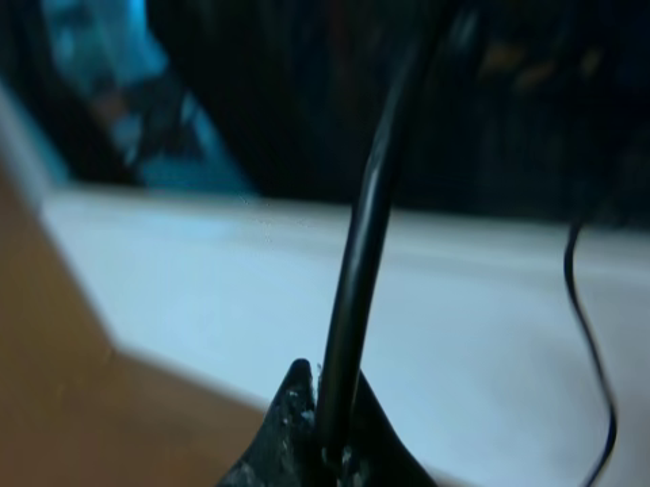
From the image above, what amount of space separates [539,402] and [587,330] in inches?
4.31

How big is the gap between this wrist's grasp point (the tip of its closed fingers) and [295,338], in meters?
0.52

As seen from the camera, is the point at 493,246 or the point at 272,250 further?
the point at 272,250

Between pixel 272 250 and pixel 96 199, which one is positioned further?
pixel 96 199

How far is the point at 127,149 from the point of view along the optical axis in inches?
28.00

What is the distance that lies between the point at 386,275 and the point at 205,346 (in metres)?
0.44

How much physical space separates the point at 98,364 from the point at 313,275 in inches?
26.47

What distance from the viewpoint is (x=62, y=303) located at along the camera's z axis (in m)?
0.86

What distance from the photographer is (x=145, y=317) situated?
83.0cm

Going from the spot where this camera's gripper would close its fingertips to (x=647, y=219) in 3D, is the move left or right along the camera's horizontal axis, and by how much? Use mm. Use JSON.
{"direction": "right", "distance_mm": 267}

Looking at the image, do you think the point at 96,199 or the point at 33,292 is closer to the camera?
the point at 96,199

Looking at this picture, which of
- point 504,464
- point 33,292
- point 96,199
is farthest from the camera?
point 33,292

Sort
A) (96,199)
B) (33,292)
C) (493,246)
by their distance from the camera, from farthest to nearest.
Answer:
1. (33,292)
2. (96,199)
3. (493,246)

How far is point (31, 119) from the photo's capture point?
0.81 m

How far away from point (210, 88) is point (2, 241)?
1.670 ft

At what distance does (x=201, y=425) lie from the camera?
752 millimetres

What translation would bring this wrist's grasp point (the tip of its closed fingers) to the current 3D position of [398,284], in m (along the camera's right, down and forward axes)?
(0.079, 0.008, 0.365)

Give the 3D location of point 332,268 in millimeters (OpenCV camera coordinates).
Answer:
(8, 28, 500)

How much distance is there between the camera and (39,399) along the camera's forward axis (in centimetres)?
83.9

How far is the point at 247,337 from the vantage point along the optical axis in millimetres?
674

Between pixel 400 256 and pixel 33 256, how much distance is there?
720 millimetres

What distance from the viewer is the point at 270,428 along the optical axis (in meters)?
0.07

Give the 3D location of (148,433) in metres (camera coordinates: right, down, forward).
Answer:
(-0.309, 0.333, 0.757)

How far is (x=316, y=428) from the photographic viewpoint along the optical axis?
7.0 centimetres

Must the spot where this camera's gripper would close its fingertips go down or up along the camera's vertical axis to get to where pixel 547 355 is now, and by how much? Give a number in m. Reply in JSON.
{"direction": "down", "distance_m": 0.069}

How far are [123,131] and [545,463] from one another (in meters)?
0.73

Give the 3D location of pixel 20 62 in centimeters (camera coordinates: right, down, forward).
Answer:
(-52.4, -31.2, 73.5)
